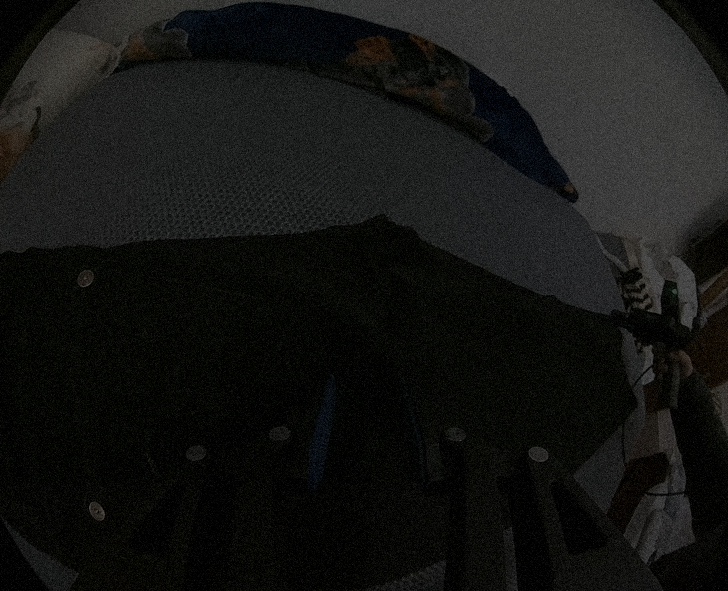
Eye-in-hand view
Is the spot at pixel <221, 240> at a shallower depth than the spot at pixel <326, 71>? yep
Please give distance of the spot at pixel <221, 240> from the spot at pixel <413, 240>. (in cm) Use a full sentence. Going straight from the spot at pixel <221, 240> to the spot at pixel <413, 240> covers 11.9 cm.
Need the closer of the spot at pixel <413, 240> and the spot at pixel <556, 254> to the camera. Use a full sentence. Between the spot at pixel <413, 240> and the spot at pixel <556, 254>, the lens is nearest to the spot at pixel <413, 240>.
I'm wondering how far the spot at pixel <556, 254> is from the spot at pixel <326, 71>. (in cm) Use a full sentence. A straight line from the spot at pixel <326, 71> to the spot at pixel <556, 254> would be 45.9 cm long.
